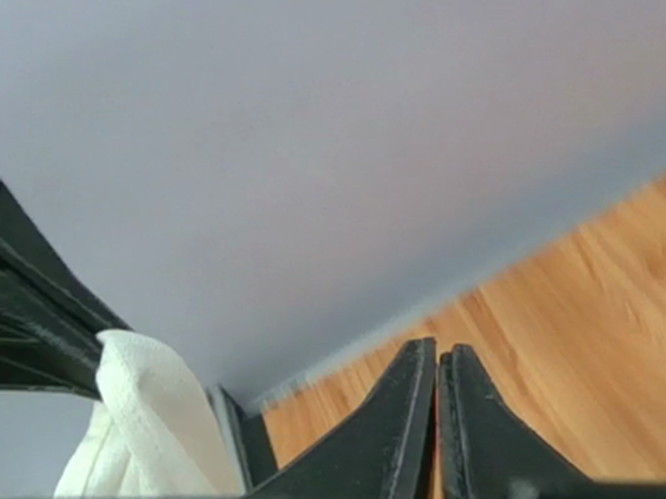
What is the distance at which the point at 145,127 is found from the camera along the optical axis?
736mm

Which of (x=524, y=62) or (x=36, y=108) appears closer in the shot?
(x=36, y=108)

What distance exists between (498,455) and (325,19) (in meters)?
0.677

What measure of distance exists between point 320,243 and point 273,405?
0.197 meters

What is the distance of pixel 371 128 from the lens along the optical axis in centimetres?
79.4

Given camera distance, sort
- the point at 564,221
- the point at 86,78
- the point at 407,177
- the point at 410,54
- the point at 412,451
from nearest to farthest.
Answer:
the point at 412,451, the point at 86,78, the point at 410,54, the point at 407,177, the point at 564,221

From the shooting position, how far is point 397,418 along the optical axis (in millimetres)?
103

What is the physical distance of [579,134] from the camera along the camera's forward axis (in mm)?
863

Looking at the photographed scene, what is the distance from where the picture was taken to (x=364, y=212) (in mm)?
842

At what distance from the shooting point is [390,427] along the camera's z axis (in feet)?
0.327

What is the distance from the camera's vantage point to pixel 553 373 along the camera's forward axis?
2.509 ft

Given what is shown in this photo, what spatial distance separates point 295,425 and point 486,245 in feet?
0.961

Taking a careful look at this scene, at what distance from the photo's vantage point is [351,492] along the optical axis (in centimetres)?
7.8

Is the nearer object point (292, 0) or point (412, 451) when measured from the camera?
point (412, 451)

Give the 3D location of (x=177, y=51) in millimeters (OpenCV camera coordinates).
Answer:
(-130, -170, 708)

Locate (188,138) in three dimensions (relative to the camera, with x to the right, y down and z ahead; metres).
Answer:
(-0.128, -0.101, 0.752)

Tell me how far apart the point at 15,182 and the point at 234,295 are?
0.777ft

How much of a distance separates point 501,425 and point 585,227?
2.732 feet

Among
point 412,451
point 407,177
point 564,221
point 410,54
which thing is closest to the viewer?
point 412,451

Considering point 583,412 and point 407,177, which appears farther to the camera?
point 407,177

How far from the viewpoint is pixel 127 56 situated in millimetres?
700

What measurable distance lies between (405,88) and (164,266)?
0.969 ft

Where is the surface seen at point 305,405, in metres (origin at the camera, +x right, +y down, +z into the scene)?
(-0.028, 0.171, 0.887)
